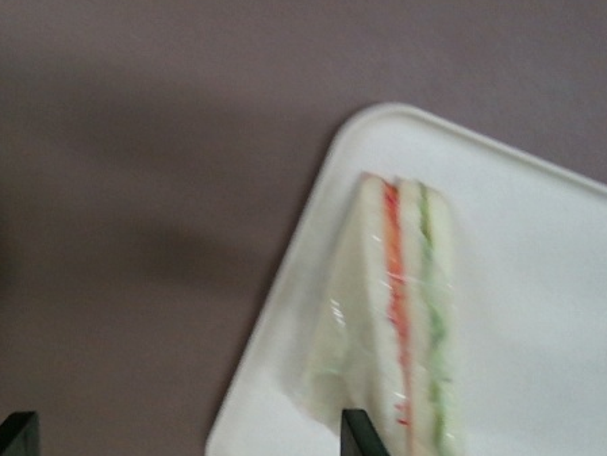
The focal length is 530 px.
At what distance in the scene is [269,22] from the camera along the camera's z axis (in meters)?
0.283

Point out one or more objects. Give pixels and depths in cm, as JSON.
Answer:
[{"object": "sandwich", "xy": [400, 321], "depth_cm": 26.8}]

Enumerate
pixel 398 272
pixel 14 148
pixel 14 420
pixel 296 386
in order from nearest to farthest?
pixel 14 420 → pixel 398 272 → pixel 14 148 → pixel 296 386

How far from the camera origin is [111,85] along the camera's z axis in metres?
0.291

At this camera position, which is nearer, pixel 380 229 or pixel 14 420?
pixel 14 420

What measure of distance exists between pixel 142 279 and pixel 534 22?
0.874 ft

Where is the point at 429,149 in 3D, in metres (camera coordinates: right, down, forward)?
(0.070, -0.044, 0.299)

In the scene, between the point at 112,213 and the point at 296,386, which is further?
the point at 296,386

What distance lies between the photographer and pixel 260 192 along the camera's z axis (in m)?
0.307

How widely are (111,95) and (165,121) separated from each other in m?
0.035

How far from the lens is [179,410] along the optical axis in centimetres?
34.1

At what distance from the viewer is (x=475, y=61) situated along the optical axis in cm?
28.9

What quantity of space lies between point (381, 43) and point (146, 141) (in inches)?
5.67

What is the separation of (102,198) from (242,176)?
0.284 feet

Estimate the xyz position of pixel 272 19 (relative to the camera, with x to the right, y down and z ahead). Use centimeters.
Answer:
(-1.7, -11.5, 28.3)

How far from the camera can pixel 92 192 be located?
1.003 ft

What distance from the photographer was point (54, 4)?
0.917 feet

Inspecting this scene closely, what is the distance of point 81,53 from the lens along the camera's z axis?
0.939 ft
